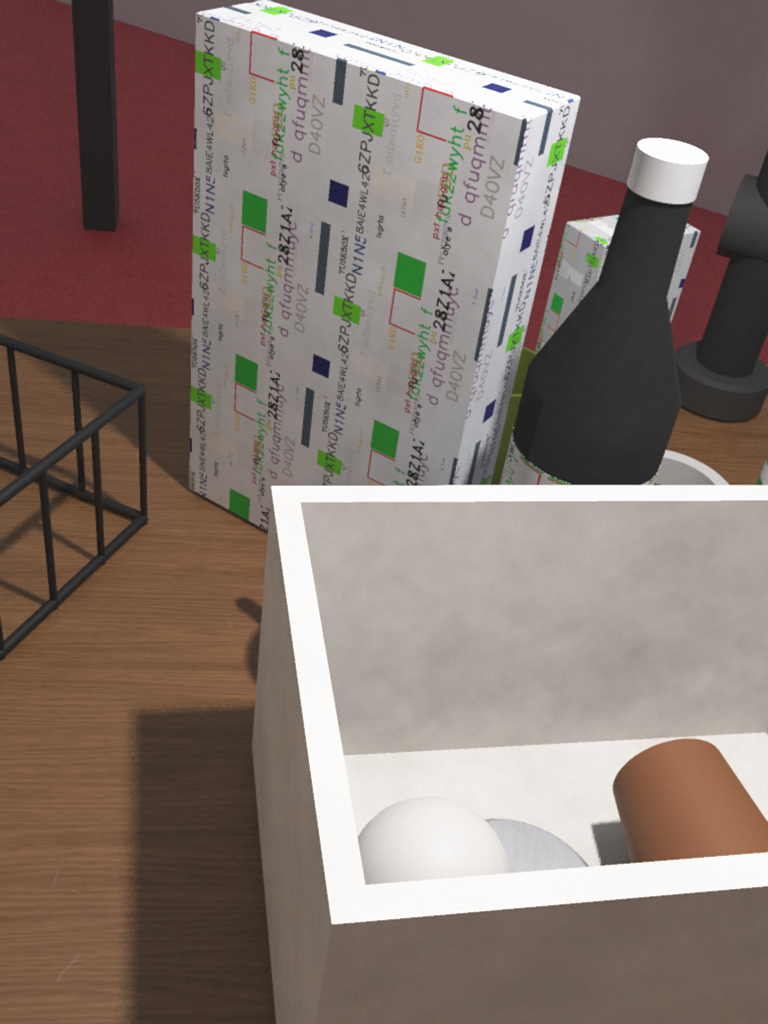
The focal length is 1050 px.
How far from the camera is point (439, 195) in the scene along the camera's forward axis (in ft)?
1.632

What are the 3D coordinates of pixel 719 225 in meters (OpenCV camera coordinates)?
(1.052, -0.898, 3.298)

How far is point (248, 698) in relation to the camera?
22.66 inches

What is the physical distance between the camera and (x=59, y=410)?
2.522 ft

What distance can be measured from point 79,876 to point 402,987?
0.714 ft

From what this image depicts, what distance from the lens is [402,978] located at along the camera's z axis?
315 millimetres

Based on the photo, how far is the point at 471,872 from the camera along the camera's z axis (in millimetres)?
390

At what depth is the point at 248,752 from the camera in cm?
54.7

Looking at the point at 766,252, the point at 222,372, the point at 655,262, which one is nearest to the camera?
the point at 655,262

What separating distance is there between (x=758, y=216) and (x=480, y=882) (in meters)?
0.632

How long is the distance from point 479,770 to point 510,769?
0.017 metres

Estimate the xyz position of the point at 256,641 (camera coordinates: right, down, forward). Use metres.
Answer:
(-0.074, 0.075, 0.610)

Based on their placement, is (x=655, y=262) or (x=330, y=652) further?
(x=330, y=652)

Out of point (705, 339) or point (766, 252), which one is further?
point (705, 339)

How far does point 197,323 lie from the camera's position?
0.631m

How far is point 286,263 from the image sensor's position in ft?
1.870

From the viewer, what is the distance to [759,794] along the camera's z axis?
0.560 metres

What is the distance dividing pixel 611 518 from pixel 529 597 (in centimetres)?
5.5

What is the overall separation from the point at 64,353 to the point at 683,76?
2.946m

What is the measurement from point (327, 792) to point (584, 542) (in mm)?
202

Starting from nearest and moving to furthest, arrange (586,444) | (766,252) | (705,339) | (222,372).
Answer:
(586,444)
(222,372)
(766,252)
(705,339)

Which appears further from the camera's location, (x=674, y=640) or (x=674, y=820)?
(x=674, y=640)

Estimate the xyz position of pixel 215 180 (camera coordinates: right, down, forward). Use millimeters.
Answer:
(-91, -180, 571)
